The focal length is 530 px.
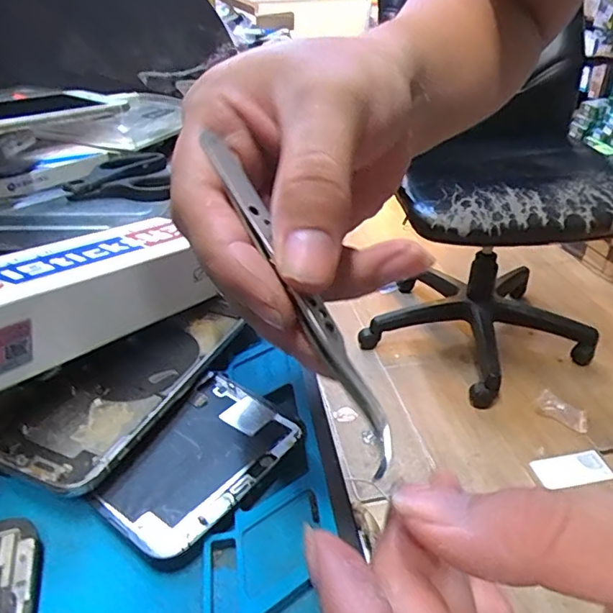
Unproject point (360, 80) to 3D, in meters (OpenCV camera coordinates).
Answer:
(0.018, -0.075, 0.178)

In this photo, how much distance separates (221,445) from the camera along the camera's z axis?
20.2cm

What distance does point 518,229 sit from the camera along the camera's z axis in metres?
1.07

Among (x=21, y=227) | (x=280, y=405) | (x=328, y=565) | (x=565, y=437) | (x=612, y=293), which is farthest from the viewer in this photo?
(x=612, y=293)

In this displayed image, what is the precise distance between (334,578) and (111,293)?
0.453ft

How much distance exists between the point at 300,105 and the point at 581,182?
1.15 meters

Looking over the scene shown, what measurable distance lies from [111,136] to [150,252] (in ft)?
0.69

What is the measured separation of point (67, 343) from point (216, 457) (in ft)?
0.23

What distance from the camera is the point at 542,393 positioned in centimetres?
129.9

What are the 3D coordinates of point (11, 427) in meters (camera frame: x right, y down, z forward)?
(-0.110, 0.045, 0.199)

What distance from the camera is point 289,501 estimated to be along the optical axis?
184mm

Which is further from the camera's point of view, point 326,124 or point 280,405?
point 280,405

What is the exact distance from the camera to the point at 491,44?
32.2 centimetres

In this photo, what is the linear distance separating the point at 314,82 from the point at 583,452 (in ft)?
4.04

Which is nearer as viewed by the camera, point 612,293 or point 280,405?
point 280,405

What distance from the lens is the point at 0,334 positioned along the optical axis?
0.17m

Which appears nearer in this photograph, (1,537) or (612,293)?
(1,537)

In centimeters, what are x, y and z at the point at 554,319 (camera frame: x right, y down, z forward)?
(69.5, 3.7, 149.5)

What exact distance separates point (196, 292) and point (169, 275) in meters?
0.03

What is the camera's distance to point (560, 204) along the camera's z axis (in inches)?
42.88

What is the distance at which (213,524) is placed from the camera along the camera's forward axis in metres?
0.17

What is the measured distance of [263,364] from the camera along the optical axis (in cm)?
24.7

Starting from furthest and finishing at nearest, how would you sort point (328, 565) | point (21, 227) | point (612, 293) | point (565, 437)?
point (612, 293) → point (565, 437) → point (21, 227) → point (328, 565)
